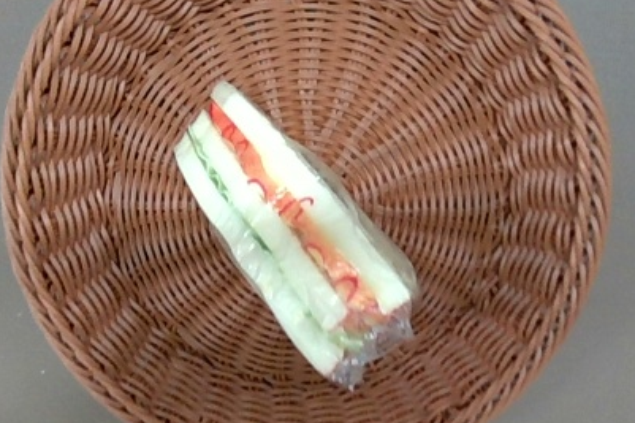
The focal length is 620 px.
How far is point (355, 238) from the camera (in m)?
0.242
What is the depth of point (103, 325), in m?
0.332
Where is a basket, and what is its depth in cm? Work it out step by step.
Location: (517, 121)
Edges: (2, 198), (610, 198)
Apparent span = 610 - 2 = 608 px
True span ~ 28.9 cm
Depth = focal length * true span / apparent span = 620 * 28.9 / 608 = 29.5 cm
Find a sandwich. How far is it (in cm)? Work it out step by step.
Location: (290, 235)
Edges: (243, 272), (341, 186)
Apparent span = sqrt((341 - 243)**2 + (272 - 186)**2) = 130 px
True span ~ 5.6 cm
Depth = focal length * true span / apparent span = 620 * 5.6 / 130 = 26.7 cm
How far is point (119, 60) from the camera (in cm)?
30.2
